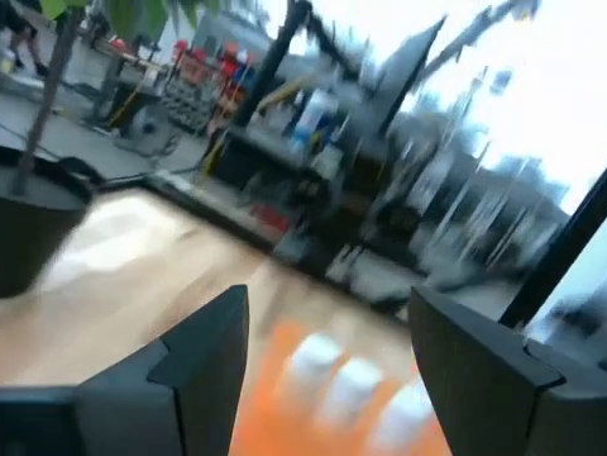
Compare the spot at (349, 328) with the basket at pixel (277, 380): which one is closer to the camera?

The basket at pixel (277, 380).

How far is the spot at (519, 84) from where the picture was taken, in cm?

~276.3 cm.

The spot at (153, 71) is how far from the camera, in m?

~3.821 m.

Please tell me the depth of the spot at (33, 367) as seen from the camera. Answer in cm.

~29.3 cm.

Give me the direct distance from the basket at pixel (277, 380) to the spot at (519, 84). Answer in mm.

~3000 mm.

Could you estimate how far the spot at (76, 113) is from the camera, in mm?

~3616 mm.

